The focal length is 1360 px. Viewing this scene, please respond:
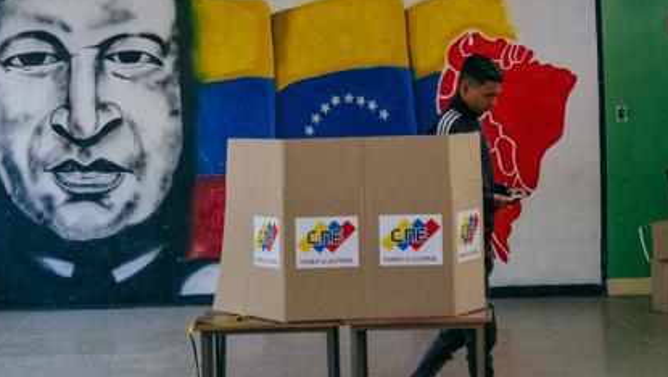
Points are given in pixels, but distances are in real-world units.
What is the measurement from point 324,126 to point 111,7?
6.42 feet

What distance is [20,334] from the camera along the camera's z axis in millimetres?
9653

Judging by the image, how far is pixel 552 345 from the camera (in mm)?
8840

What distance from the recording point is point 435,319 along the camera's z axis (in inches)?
208

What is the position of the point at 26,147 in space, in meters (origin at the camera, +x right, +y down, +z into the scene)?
(-2.48, -0.33, 10.83)

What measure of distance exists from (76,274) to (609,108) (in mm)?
4514

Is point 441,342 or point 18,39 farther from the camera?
point 18,39

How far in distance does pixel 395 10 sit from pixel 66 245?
3.26m

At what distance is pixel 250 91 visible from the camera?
428 inches

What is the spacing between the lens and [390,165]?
5342mm

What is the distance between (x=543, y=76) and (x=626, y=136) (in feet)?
2.73

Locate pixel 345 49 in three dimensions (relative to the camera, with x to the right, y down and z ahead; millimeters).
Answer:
(88, -1115, 10907)

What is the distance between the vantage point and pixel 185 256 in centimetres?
1091

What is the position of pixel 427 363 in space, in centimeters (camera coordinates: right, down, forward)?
(41, 77, 602)

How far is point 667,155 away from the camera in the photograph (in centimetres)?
1112

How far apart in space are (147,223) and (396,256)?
5.85m

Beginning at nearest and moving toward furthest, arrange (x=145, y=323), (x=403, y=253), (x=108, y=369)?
1. (x=403, y=253)
2. (x=108, y=369)
3. (x=145, y=323)

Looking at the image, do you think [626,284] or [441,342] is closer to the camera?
[441,342]

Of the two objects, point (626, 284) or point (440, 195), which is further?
point (626, 284)

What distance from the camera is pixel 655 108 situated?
36.5ft

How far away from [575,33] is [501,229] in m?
1.69

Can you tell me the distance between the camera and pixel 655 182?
11122mm

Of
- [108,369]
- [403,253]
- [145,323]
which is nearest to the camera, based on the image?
[403,253]
